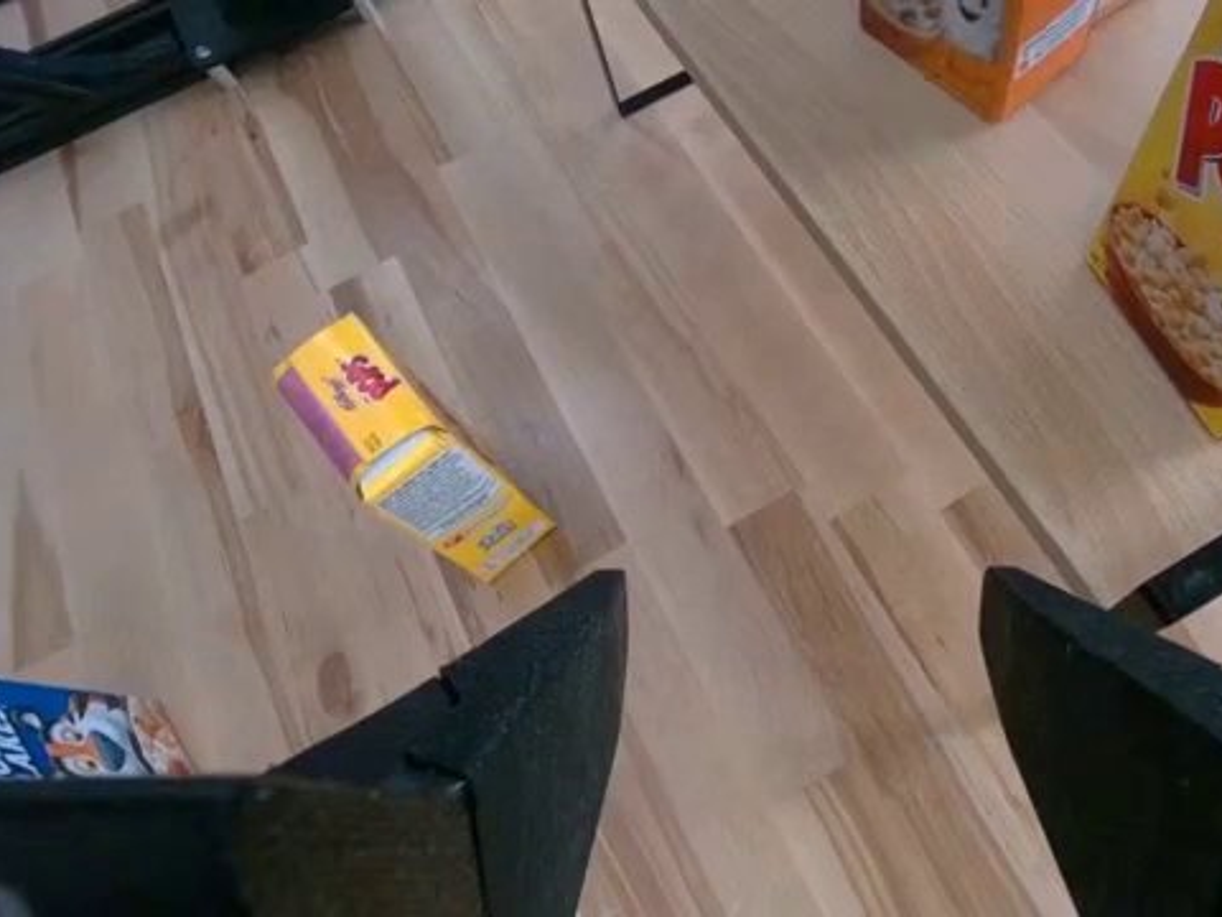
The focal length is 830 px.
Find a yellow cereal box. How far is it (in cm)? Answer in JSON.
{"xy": [418, 472], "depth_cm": 29.9}
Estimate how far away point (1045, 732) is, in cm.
8.7
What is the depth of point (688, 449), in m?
0.42
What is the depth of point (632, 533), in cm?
40.4
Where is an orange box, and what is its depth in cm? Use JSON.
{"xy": [989, 47], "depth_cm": 26.8}
